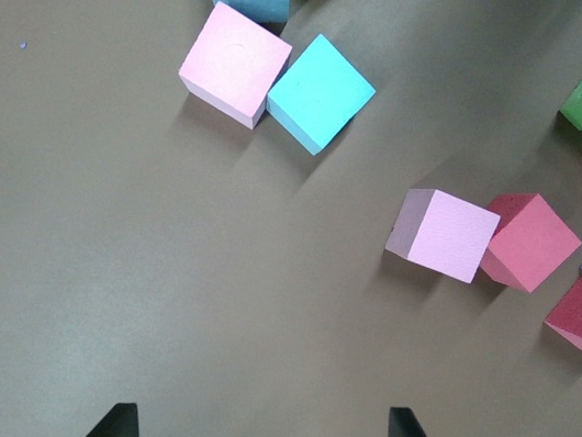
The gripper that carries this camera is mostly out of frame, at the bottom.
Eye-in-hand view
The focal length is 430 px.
The end effector points straight at the red block at column 533, row 241 after shifting 20.8 centimetres to the right and 6.8 centimetres up.
Depth-wise, along the approach, the sky blue block at column 323, row 90 lies in front of the fingers by 17.0 centimetres.
Looking through the camera, the red block at column 533, row 241 is about 34.6 centimetres away.
The sky blue block at column 323, row 90 is positioned to the gripper's right.
In my own camera frame, to point at the sky blue block at column 323, row 90 I have to go up.
